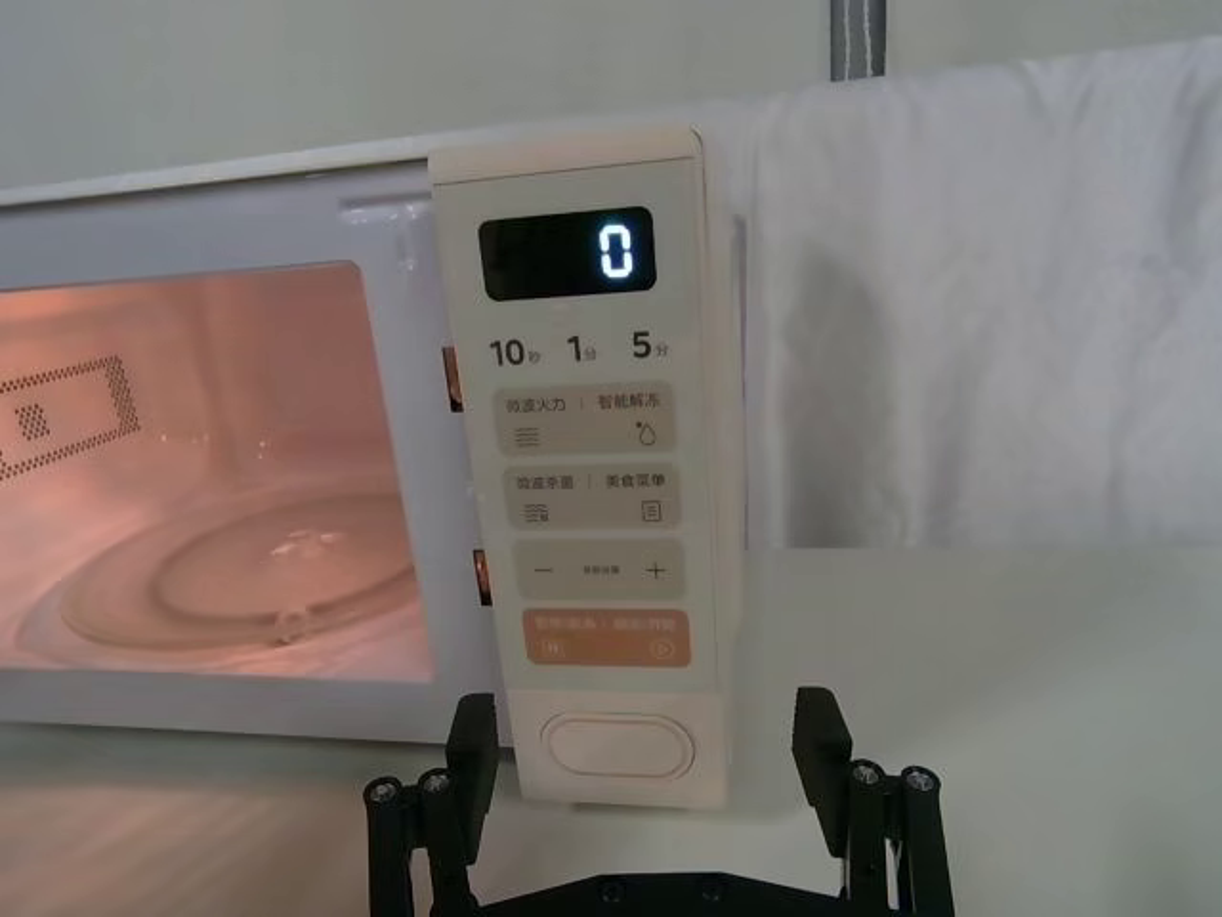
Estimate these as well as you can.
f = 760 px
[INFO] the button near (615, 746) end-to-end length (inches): 2
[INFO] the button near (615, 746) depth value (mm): 277
